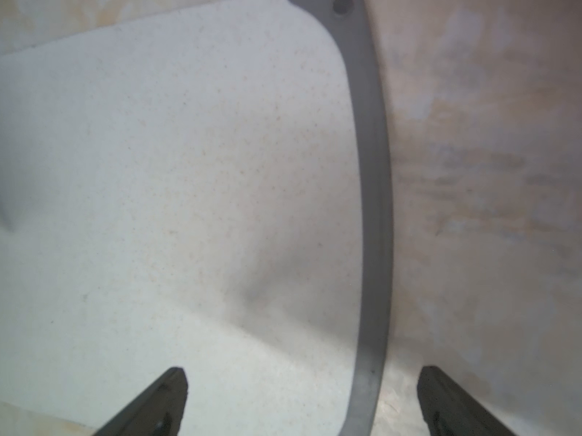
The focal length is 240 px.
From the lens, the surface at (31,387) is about 176 mm away.
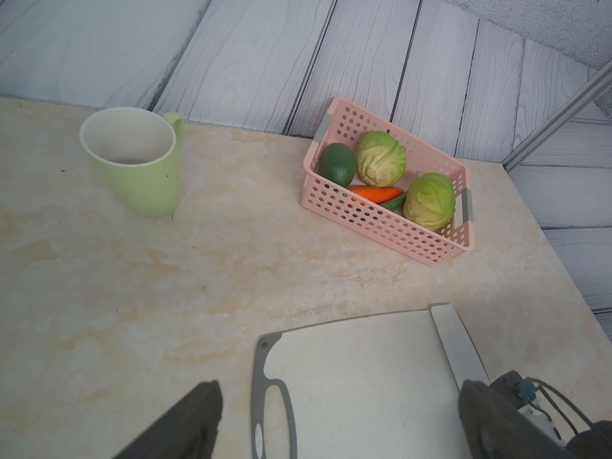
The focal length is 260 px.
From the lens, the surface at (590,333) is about 464 mm away.
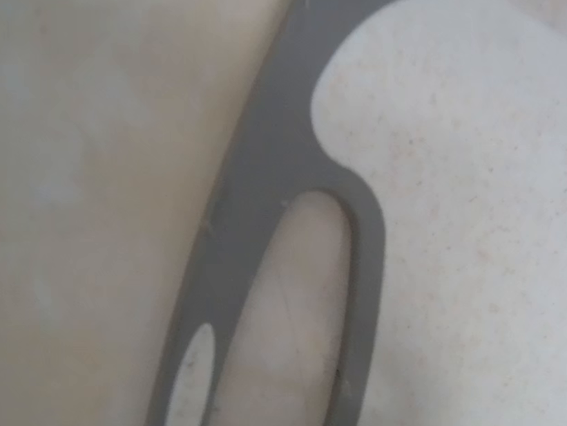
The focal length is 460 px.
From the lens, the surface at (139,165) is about 89 mm away.
